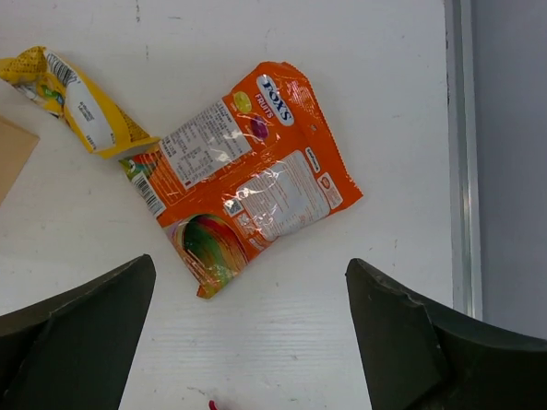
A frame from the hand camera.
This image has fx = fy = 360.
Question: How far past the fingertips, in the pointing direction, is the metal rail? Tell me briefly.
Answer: Around 18.0 centimetres forward.

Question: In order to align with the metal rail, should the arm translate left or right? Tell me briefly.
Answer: Easy: right.

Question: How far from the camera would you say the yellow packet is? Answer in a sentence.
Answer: The depth is 26.2 centimetres.

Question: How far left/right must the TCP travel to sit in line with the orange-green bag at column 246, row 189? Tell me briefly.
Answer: Best guess: 0.8 centimetres left.

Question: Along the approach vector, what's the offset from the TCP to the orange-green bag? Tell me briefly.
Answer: Estimated 11.4 centimetres.

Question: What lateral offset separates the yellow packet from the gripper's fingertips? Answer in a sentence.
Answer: That's 14.0 centimetres left.

